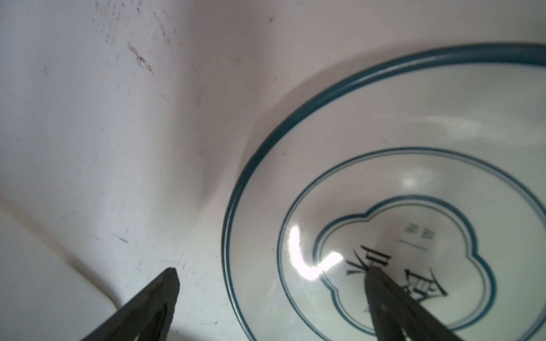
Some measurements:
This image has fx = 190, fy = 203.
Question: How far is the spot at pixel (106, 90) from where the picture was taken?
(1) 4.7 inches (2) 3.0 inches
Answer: (1) 4.7 inches

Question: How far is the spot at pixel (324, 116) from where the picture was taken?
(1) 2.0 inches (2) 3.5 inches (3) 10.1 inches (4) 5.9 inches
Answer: (2) 3.5 inches

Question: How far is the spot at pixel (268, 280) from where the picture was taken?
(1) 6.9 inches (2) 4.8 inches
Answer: (2) 4.8 inches

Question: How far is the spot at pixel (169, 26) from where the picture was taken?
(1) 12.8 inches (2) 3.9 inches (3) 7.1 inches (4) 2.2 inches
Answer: (2) 3.9 inches

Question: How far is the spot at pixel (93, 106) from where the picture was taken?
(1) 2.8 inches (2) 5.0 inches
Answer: (2) 5.0 inches

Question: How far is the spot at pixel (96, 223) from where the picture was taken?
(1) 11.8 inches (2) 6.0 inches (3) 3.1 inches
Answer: (2) 6.0 inches

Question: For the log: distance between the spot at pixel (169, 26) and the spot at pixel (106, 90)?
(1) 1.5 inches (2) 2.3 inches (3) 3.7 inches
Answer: (2) 2.3 inches

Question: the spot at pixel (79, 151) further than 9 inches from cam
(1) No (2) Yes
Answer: (1) No

